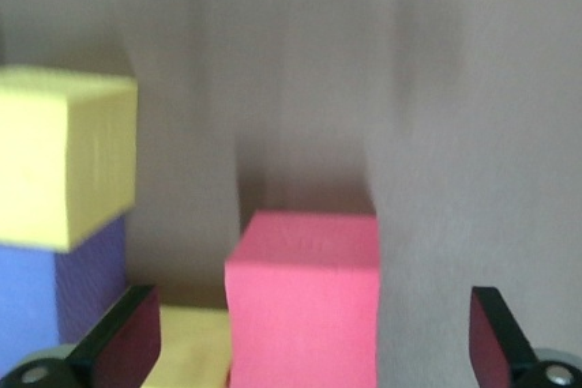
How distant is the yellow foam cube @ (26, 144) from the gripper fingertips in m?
0.128 metres
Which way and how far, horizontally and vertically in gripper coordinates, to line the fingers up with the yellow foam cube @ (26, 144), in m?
Left by 0.112 metres, up by 0.048 metres
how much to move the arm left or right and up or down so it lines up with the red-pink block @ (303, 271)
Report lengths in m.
Left by 0.006 metres, up by 0.002 metres
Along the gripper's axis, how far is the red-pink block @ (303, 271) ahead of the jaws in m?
0.032 metres
